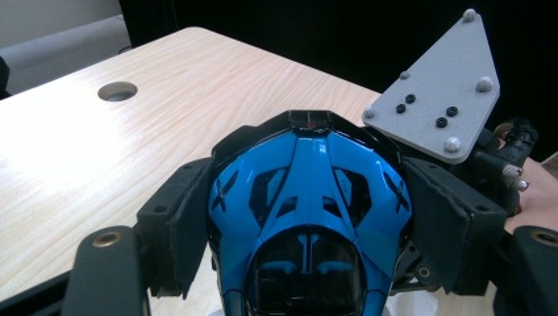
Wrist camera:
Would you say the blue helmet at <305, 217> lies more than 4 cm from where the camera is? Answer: Yes
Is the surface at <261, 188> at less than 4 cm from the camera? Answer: No
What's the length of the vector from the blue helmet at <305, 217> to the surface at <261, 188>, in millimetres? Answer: 15 mm
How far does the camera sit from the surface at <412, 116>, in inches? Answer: 5.1 in
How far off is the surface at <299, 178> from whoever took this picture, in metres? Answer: 0.080 m
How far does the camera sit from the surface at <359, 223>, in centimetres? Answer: 8.1 cm
